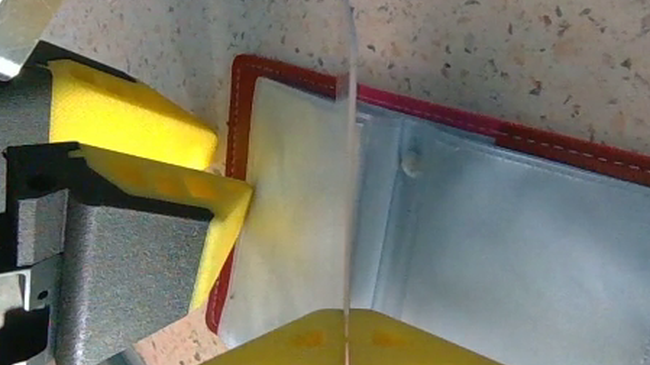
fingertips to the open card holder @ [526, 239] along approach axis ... 39 millimetres
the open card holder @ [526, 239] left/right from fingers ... right 42 millimetres
